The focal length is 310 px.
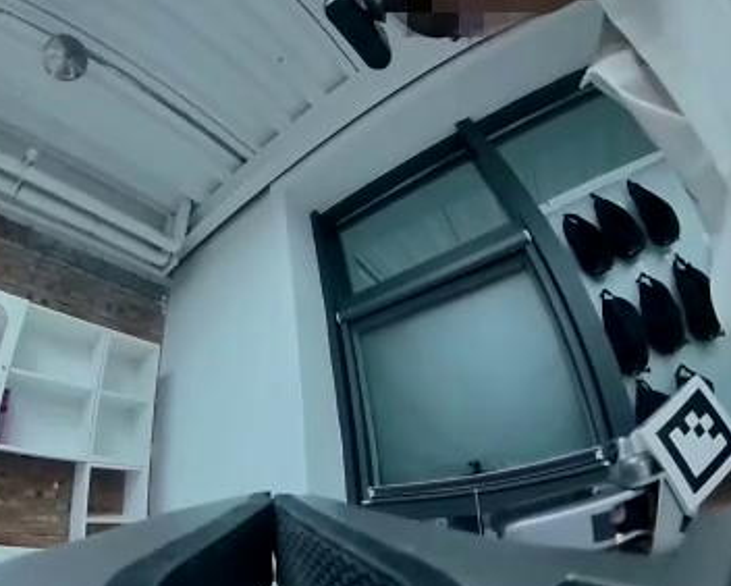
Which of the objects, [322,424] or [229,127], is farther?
[229,127]

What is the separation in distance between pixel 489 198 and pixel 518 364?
0.832 meters

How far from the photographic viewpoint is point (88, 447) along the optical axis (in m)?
0.902

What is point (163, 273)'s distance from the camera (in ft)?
6.102

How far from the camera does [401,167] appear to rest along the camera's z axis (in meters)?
1.799

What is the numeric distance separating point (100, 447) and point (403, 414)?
153.3 cm

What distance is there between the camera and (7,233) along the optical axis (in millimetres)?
1077

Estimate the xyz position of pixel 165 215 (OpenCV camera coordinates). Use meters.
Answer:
(-1.429, -0.624, 1.986)

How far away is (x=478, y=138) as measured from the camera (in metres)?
1.531

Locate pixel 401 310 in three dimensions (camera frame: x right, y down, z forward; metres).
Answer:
(0.166, 0.079, 1.465)

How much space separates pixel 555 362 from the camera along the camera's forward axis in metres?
1.099

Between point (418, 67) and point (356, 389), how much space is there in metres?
1.567

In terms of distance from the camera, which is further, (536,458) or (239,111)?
(239,111)

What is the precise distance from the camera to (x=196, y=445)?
1258mm

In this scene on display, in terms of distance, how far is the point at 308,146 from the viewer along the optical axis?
5.457 feet

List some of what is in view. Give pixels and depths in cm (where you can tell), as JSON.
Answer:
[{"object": "dark window", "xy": [466, 375]}, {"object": "white wall", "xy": [227, 360], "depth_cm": 138.5}]

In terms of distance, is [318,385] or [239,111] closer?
[318,385]

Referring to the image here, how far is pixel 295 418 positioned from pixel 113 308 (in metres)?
1.502
